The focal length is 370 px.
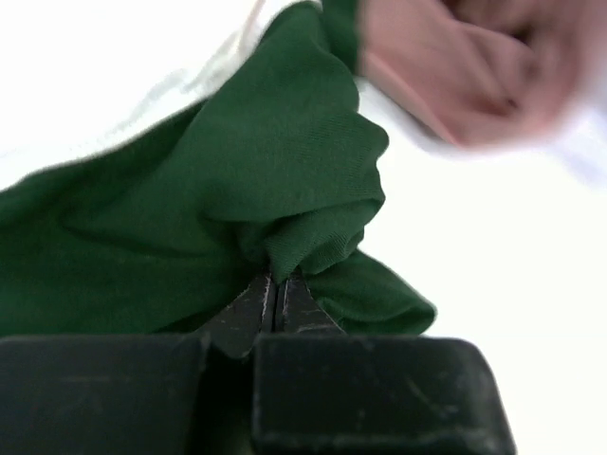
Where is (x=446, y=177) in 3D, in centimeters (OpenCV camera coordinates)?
(8.7, -3.1, 21.5)

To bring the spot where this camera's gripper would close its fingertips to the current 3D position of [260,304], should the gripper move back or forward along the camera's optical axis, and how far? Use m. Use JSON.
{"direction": "back", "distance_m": 0.050}

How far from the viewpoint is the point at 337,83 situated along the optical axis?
14.0cm

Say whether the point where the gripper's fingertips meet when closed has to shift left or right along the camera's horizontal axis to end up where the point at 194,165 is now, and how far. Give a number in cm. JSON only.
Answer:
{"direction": "left", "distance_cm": 2.9}

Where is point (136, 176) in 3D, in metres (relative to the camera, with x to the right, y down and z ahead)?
(-0.062, -0.021, 0.143)

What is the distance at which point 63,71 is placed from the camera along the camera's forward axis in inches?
5.55

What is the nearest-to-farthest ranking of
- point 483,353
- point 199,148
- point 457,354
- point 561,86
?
point 457,354 → point 199,148 → point 561,86 → point 483,353

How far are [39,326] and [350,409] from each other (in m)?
0.140

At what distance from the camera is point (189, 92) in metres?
0.158

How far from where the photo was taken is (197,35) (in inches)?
6.31

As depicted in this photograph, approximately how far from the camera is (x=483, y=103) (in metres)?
0.195

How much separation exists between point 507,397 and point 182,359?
0.281m

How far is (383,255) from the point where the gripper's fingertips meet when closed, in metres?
0.073

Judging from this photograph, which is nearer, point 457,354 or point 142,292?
point 457,354

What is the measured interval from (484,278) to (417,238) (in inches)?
2.43

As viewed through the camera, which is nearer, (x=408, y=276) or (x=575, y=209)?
(x=408, y=276)

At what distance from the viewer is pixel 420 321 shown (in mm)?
170

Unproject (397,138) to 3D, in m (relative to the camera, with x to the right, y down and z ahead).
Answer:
(0.055, -0.050, 0.201)

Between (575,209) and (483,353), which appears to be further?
(575,209)

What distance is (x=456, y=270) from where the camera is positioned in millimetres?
223

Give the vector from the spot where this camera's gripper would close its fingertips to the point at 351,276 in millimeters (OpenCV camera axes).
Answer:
(28, 2, 4)

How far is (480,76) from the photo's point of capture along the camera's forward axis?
18.9 cm

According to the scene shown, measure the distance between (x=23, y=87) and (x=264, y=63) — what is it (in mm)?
89

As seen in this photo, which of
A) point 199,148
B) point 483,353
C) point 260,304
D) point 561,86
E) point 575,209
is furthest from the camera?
point 575,209

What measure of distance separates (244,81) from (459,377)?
0.130 metres

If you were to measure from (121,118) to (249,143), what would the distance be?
60 mm

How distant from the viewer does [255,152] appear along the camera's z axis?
0.409 feet
